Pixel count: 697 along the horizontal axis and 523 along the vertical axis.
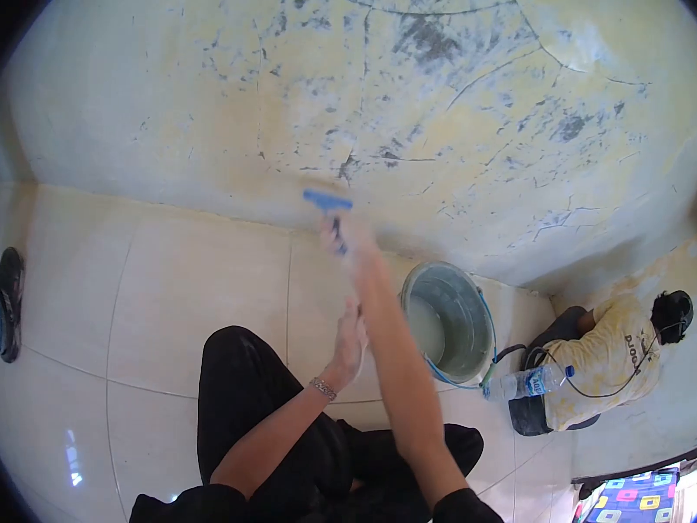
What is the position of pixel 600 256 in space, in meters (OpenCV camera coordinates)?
(1.067, -0.032, 0.760)

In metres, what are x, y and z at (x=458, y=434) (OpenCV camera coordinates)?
(0.226, 0.364, 0.443)

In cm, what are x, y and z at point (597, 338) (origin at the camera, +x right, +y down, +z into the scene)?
(84.1, 25.9, 58.2)

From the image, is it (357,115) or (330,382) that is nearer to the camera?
(330,382)

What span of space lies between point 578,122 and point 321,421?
0.752m

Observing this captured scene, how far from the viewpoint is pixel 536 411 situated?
25.83 inches

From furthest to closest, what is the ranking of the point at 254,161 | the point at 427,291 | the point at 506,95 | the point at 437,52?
the point at 427,291
the point at 254,161
the point at 506,95
the point at 437,52

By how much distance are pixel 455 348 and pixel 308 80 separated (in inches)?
26.23

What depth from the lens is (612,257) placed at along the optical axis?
0.759m

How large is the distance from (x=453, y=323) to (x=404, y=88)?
563 millimetres

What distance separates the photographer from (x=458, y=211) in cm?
61.3

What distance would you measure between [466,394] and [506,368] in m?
0.203

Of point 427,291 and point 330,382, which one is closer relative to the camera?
point 330,382

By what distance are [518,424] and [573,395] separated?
0.233 metres

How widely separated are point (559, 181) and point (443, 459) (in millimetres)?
632

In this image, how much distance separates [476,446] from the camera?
1.392 ft

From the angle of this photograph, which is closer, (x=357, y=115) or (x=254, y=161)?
(x=357, y=115)

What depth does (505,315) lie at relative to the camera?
3.149 ft

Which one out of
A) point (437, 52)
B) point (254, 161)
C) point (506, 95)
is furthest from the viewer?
point (254, 161)

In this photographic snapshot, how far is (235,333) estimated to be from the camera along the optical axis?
0.348m

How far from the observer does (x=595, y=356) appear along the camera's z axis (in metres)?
0.548

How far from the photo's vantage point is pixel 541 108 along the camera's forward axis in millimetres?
322

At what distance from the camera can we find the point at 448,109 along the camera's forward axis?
36.1 cm
